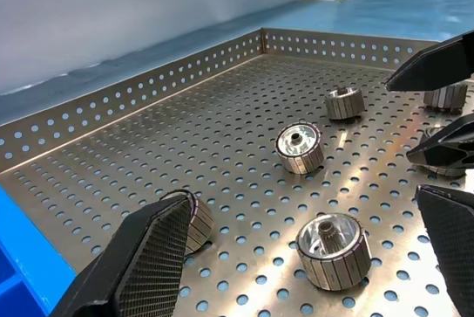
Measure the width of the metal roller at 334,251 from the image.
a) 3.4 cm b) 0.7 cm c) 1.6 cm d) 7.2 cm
a) 3.4 cm
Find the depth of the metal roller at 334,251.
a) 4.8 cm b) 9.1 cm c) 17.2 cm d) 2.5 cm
c) 17.2 cm
